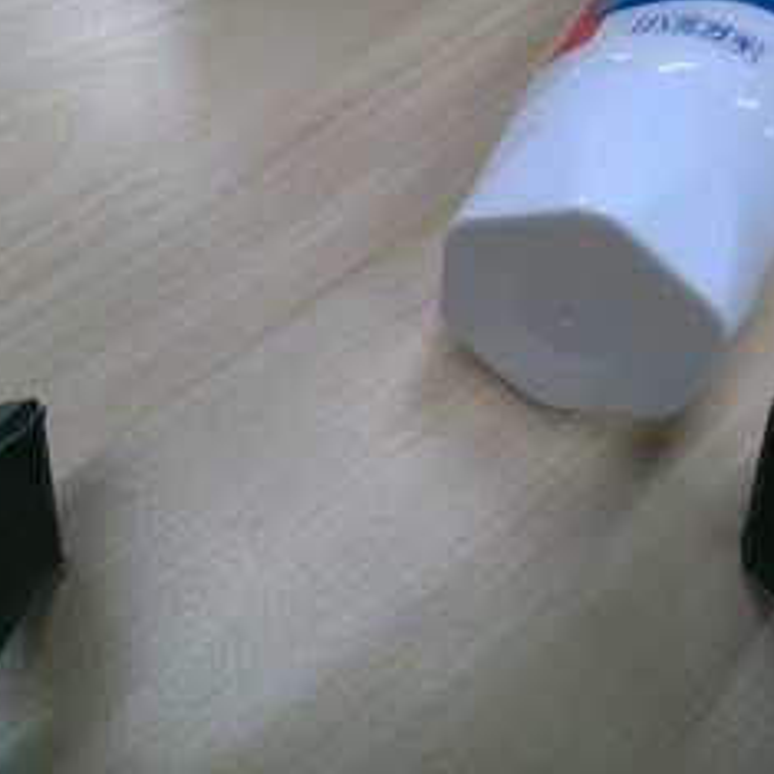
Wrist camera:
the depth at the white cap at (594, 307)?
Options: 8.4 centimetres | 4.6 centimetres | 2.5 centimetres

8.4 centimetres

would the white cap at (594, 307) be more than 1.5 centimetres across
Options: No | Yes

Yes

